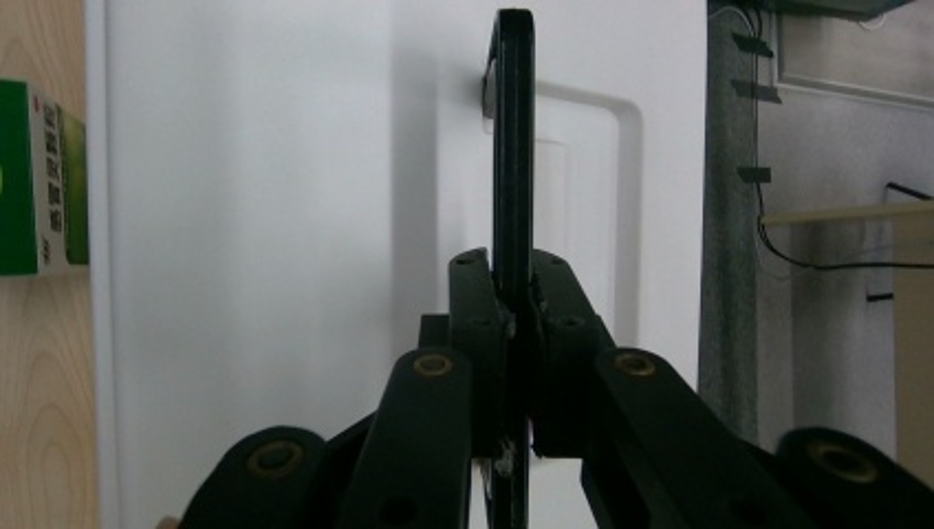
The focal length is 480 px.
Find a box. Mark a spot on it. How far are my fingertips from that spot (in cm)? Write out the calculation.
Where the fingertips would meet: at (504, 292), depth ≈ 11.2 cm
Box: at (42, 159), depth ≈ 21.5 cm
Ahead = object depth - fingertip depth = 21.5 - 11.2 = 10.3 cm
Right of the fingertips ≈ -20.0 cm
Down from the fingertips ≈ -5.4 cm
Straight-line distance = sqrt(ahead^2 + right^2 + down^2) = sqrt(10.3^2 + (-20.0)^2 + (-5.4)^2) = 23.1 cm
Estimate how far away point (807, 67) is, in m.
1.453
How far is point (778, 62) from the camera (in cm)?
140.2
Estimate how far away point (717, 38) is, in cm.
129.6
